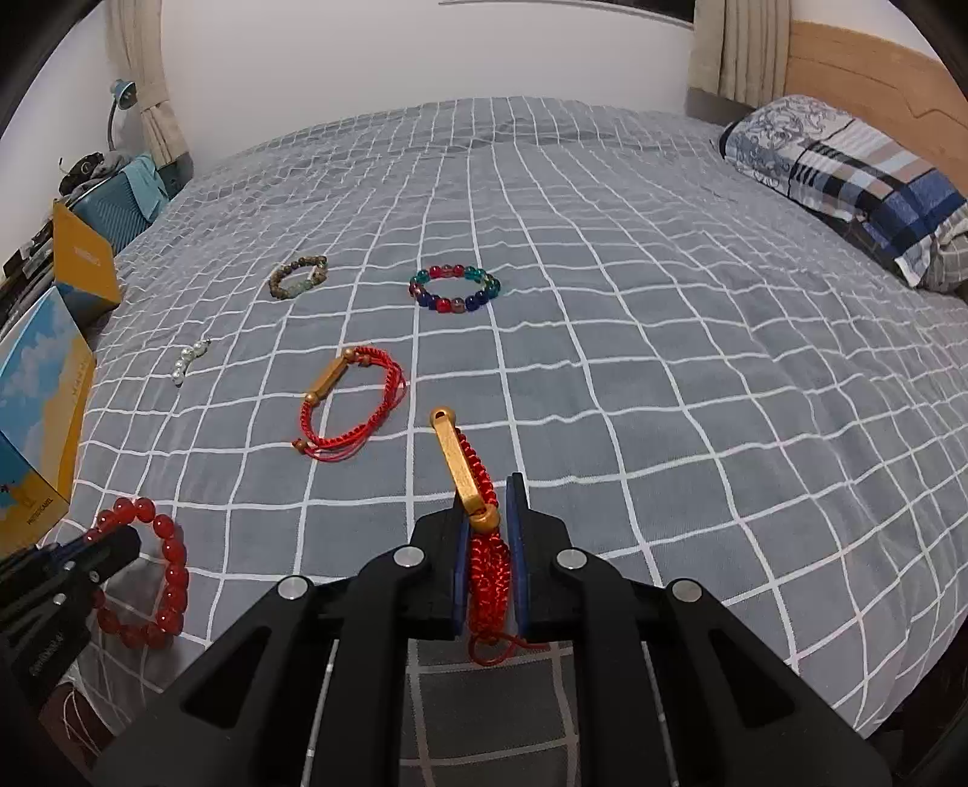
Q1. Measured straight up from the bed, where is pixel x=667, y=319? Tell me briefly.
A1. Measured up from the bed, pixel x=667, y=319 is at 0.000 metres.

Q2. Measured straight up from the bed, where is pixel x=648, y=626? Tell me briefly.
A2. Relative to the bed, the height of pixel x=648, y=626 is 0.070 metres.

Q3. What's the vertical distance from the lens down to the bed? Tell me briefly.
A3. The lens's height over the bed is 0.143 metres.

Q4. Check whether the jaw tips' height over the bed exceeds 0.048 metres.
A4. no

